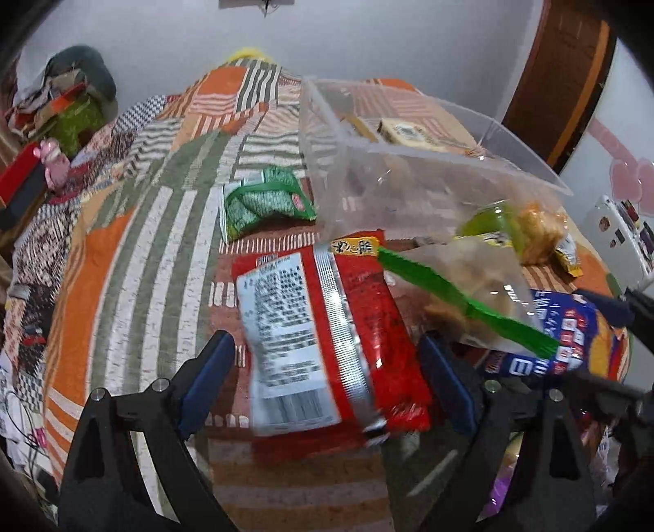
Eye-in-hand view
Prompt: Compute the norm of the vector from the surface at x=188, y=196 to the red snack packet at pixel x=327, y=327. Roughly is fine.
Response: 166 mm

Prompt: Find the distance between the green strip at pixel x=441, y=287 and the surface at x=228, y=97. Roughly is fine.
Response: 644 mm

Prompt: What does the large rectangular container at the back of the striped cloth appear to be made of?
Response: It appears to be made of clear plastic.

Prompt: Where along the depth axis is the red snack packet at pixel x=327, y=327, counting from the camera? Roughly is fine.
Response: 103 mm

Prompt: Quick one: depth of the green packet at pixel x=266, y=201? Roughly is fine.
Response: 163 mm

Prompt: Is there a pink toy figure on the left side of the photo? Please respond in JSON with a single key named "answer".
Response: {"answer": "yes"}

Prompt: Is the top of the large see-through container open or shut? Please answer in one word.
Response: Open

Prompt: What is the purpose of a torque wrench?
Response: A torque wrench is used to tighten a fastener to a specified torque.

